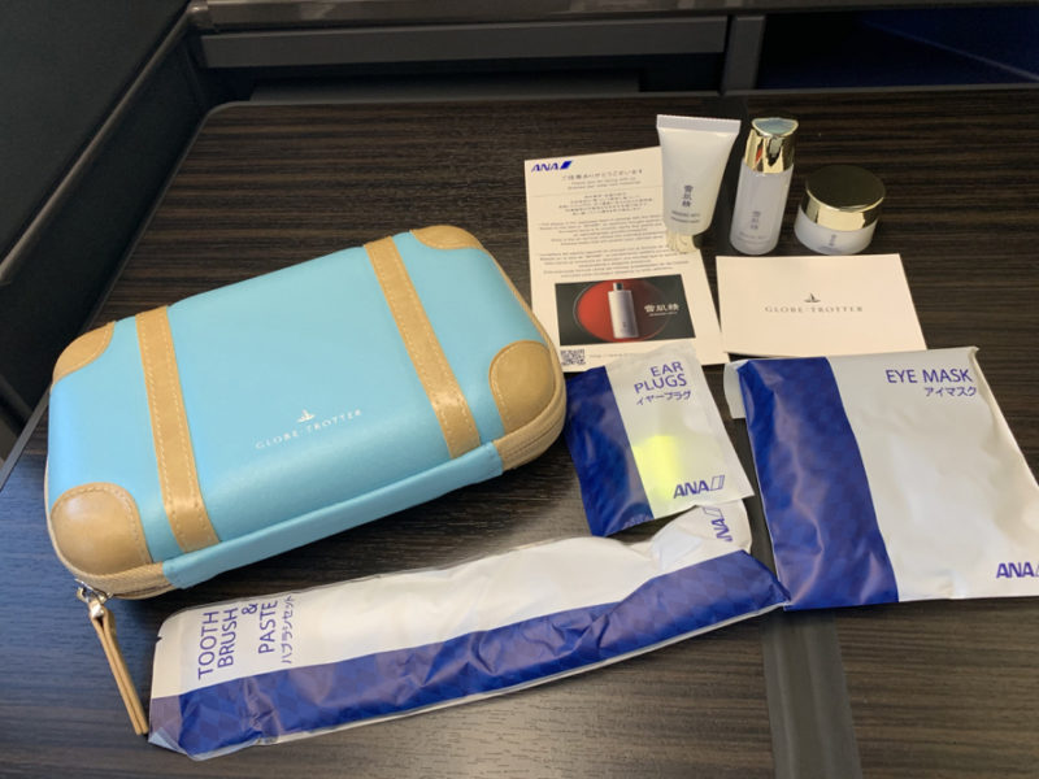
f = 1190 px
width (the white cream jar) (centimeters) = 4.3
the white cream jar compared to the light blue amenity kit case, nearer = light blue amenity kit case
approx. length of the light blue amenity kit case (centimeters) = 19.6
